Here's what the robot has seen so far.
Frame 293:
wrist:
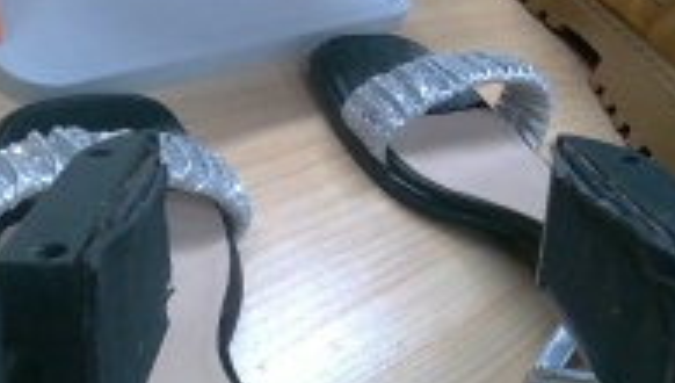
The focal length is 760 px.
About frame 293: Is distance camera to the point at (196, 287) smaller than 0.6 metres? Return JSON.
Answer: {"answer": true}
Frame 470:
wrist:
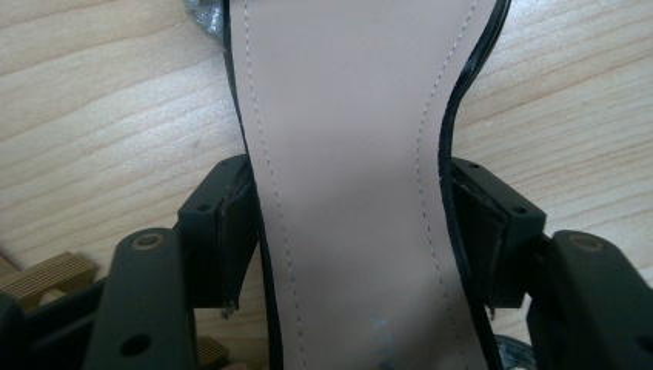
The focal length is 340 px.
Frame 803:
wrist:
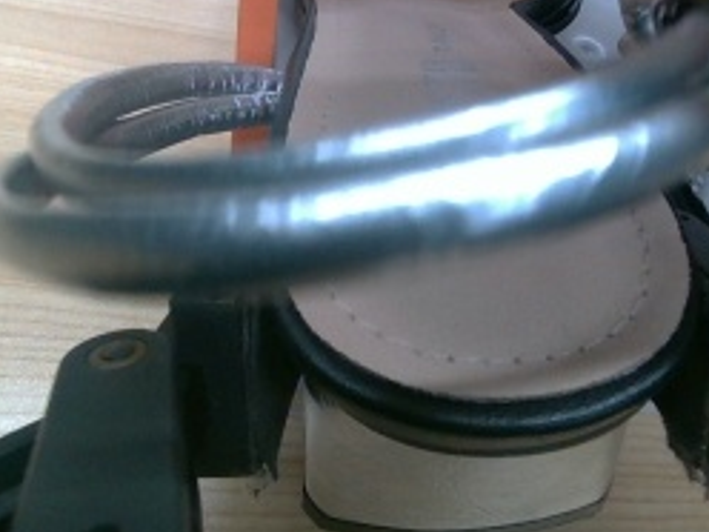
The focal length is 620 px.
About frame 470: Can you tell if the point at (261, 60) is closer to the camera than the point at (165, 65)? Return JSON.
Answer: {"answer": true}
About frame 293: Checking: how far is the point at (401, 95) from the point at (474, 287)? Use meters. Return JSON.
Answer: {"answer_m": 0.086}
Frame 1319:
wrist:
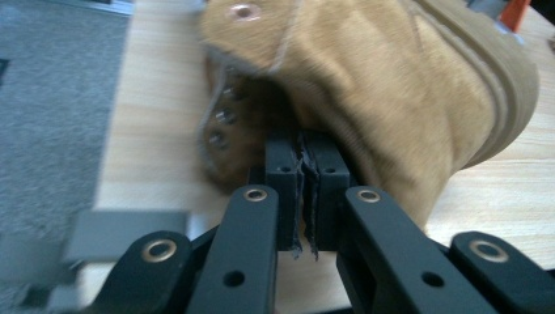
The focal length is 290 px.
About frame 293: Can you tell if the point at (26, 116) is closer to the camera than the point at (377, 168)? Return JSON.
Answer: {"answer": true}
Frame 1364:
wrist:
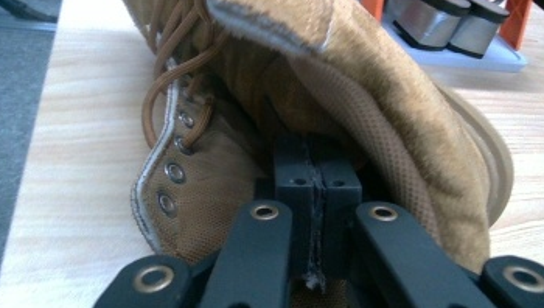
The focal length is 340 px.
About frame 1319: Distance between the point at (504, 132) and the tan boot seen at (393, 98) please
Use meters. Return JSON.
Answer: {"answer_m": 0.090}
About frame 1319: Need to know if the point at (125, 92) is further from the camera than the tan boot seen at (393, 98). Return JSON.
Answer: {"answer": true}
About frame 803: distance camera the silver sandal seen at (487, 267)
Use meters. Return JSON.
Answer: {"answer_m": 0.084}
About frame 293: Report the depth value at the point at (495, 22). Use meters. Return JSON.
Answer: {"answer_m": 0.482}
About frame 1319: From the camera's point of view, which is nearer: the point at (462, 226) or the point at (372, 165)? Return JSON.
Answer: {"answer": "point at (372, 165)"}
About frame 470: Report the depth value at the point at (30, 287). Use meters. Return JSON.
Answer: {"answer_m": 0.081}
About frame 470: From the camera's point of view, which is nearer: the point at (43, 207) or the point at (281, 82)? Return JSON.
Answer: {"answer": "point at (281, 82)"}
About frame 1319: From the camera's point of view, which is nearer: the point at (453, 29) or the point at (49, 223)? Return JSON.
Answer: {"answer": "point at (453, 29)"}
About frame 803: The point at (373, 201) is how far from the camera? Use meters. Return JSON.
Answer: {"answer_m": 0.078}
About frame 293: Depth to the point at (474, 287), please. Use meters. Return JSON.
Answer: {"answer_m": 0.313}
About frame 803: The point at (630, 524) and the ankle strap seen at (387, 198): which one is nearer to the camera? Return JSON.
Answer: {"answer": "ankle strap seen at (387, 198)"}
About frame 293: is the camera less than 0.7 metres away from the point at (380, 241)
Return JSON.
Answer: {"answer": true}
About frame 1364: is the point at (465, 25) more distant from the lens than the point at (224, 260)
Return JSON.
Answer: {"answer": true}
